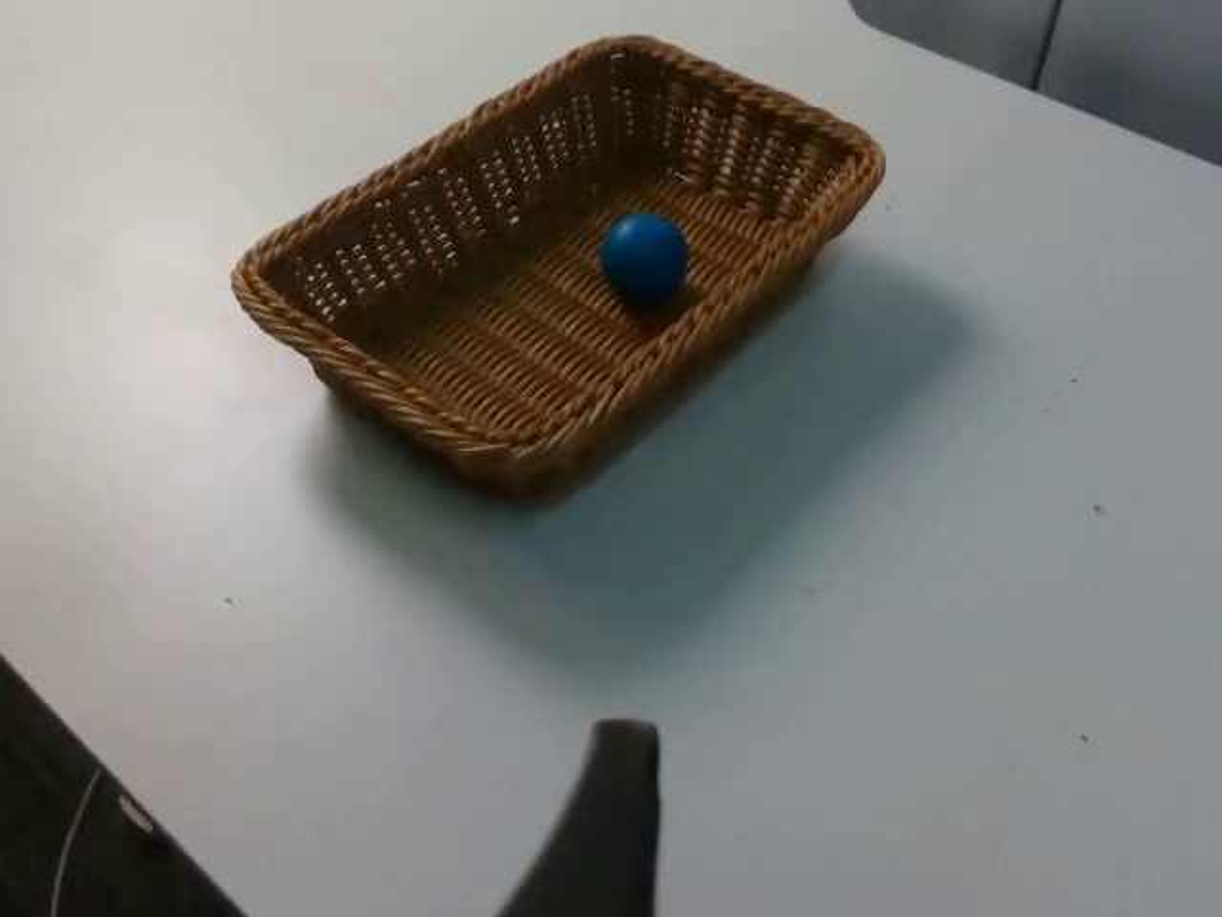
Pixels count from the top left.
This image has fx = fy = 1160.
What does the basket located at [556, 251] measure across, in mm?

182 mm

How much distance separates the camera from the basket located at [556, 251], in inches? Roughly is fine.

25 in

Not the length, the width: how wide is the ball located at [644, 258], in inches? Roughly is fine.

2 in

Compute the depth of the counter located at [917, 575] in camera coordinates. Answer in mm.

503 mm

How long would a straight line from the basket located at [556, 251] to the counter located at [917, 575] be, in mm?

265 mm

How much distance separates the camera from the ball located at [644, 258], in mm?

573 mm

